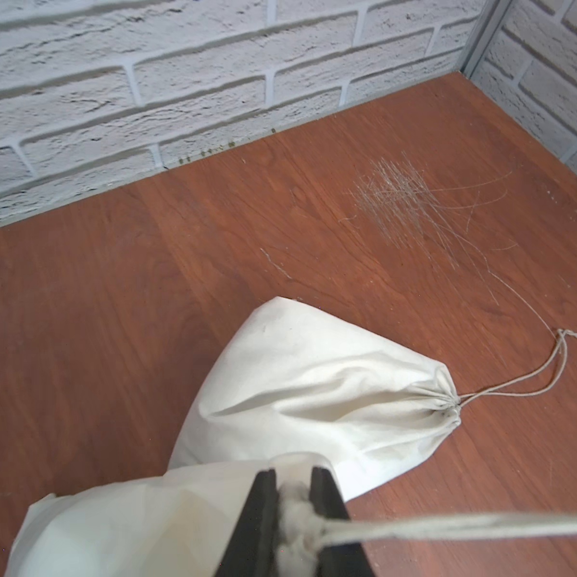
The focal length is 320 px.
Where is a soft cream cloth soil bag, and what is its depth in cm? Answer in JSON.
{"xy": [311, 385], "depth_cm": 23.5}
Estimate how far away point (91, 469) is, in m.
0.277
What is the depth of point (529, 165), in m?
0.479
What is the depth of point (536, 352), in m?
0.359
